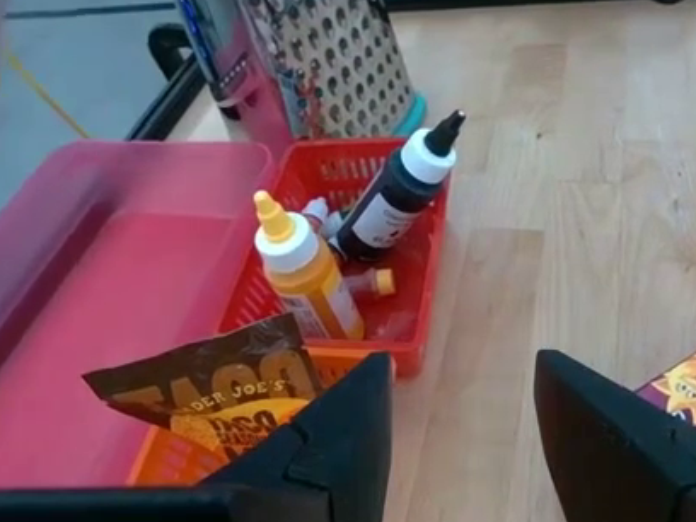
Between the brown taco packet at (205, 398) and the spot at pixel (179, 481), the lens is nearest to the brown taco packet at (205, 398).
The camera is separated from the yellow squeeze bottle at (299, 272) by 267 mm.
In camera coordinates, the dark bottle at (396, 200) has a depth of 303 mm.
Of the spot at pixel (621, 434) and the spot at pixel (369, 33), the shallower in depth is the spot at pixel (621, 434).
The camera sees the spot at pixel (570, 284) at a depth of 315 mm.
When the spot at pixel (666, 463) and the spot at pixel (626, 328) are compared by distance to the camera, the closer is the spot at pixel (666, 463).
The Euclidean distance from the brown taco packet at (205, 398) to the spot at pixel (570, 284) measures 214 mm.
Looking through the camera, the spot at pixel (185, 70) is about 561 mm away.
